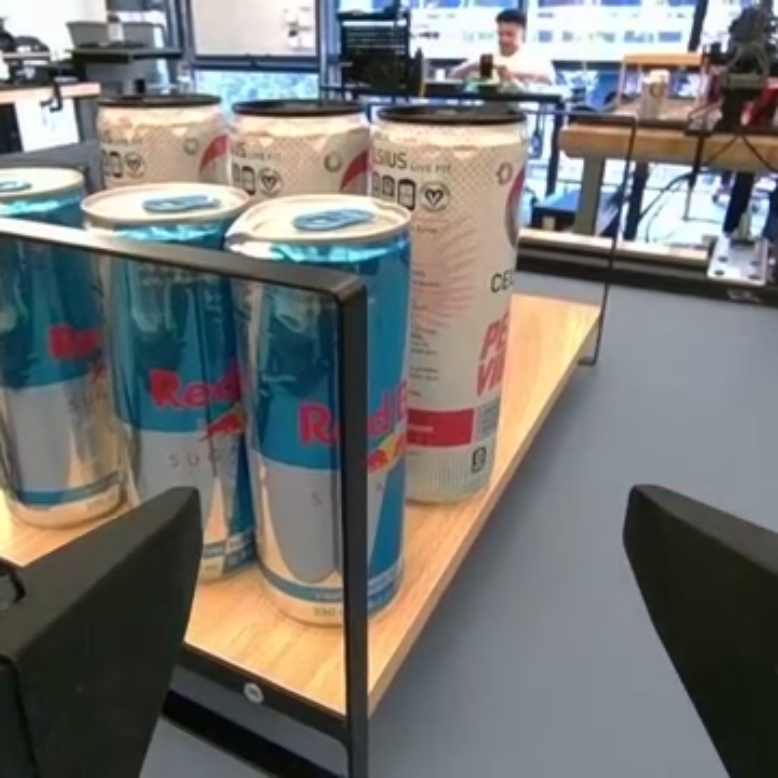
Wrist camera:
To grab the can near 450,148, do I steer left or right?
right
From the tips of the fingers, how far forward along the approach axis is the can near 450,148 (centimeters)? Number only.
15
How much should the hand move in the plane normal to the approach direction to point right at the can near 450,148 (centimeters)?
right by 2 and up by 5
